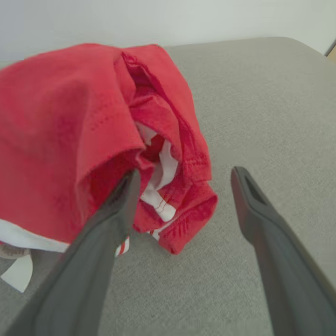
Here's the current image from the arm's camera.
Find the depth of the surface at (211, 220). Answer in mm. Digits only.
191
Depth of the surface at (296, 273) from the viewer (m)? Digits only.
0.063
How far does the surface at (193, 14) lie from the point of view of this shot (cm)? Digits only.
52.6
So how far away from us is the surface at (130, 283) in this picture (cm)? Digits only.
15.6
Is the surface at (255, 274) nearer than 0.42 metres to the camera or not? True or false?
True.
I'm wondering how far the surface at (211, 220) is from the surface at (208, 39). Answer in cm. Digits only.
57.8
